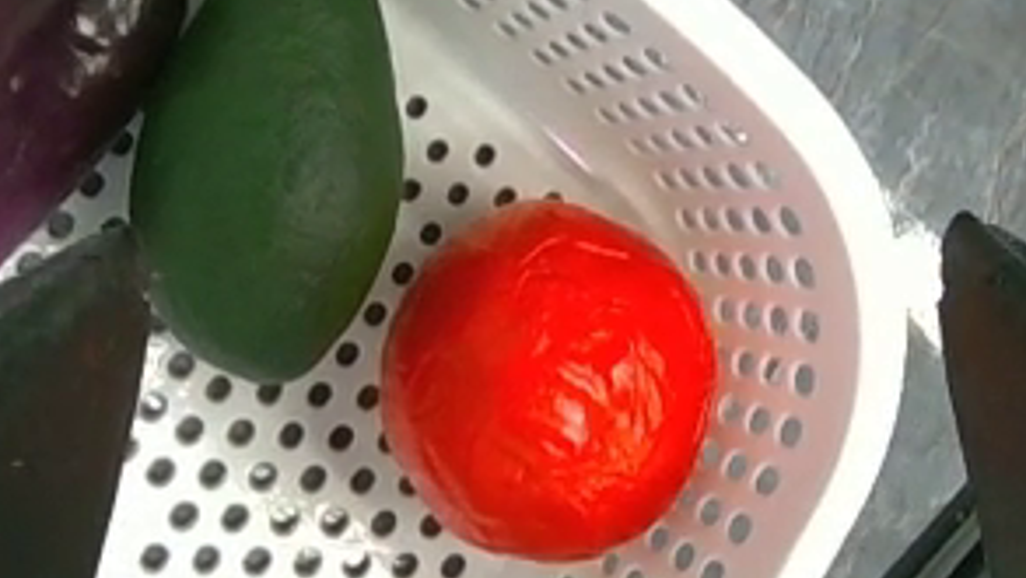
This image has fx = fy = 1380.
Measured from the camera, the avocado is 278 mm away.
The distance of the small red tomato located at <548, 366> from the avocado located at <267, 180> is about 69 mm.
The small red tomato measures 72 mm across.
